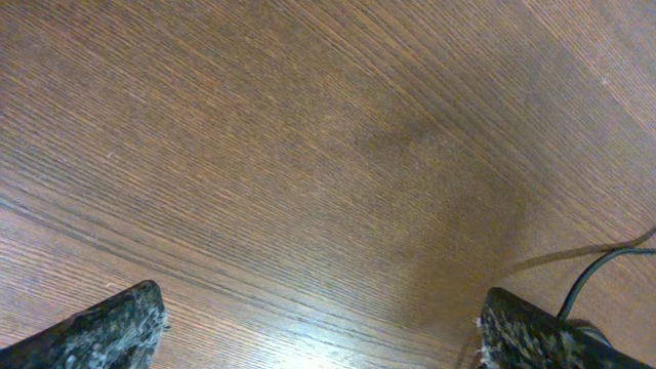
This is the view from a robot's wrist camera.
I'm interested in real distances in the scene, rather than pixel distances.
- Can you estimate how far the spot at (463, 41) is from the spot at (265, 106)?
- Approximately 139 millimetres
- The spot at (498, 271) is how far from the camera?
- Approximately 267 millimetres
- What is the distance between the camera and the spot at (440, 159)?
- Approximately 232 millimetres
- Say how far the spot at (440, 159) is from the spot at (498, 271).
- Approximately 111 millimetres
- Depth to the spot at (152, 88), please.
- Approximately 174 millimetres
